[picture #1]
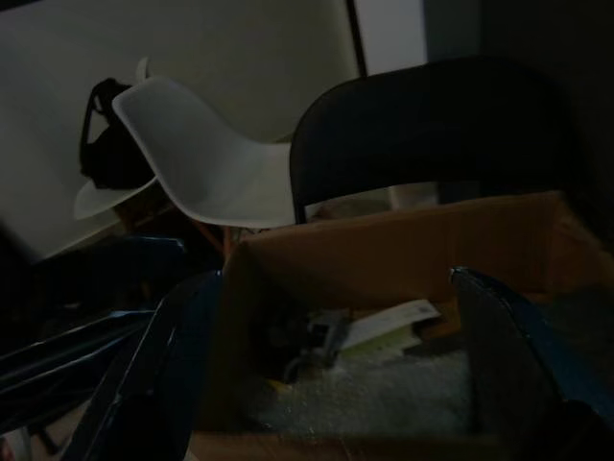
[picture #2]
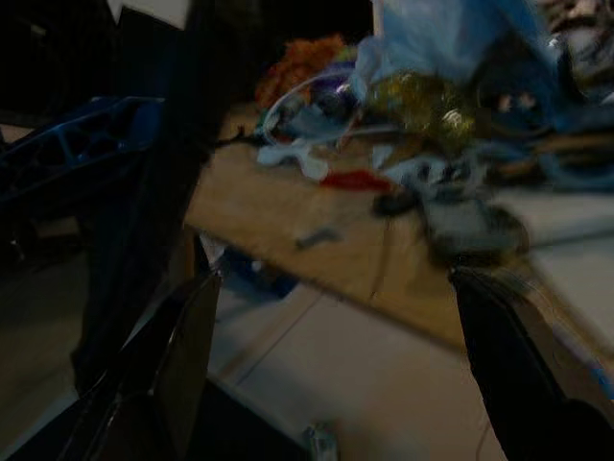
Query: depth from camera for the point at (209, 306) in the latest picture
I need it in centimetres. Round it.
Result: Roughly 10 cm from the viewpoint.
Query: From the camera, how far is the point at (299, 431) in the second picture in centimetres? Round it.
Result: The point at (299, 431) in the second picture sits about 85 cm away.
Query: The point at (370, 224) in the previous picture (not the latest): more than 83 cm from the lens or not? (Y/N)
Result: N.
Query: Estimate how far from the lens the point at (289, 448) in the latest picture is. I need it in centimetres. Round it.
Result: About 82 cm from the camera.
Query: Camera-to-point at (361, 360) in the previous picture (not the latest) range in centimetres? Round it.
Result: It's roughly 49 cm from the lens.
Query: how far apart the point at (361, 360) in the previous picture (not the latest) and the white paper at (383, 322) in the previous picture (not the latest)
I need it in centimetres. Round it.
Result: Around 7 cm, point to point.
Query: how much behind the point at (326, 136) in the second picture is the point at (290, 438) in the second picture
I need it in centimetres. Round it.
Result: The point at (290, 438) in the second picture is 41 cm farther back.
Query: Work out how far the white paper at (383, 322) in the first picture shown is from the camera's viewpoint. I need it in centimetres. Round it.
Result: It's about 53 cm away.
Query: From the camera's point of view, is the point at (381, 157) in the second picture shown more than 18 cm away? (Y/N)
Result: Y.
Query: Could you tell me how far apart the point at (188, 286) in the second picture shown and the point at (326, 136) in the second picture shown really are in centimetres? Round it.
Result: roughly 38 cm
